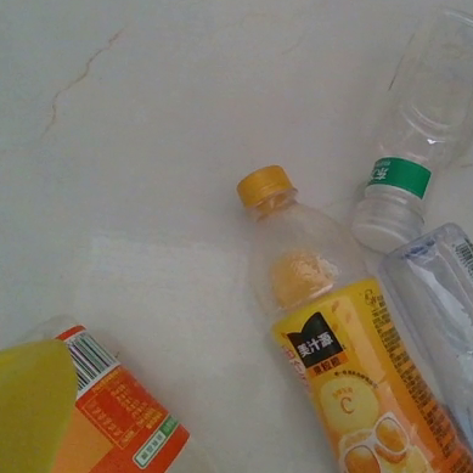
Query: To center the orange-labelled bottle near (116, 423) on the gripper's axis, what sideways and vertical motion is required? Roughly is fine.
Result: Left 4 in, down 5 in
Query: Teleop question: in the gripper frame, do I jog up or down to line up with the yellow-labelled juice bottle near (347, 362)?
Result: Down
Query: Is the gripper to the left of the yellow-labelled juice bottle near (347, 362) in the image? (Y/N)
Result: Y
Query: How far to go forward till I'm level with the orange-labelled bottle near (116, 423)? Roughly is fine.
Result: Around 3 in
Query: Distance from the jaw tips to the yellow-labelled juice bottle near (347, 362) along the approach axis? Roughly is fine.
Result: Around 4 in
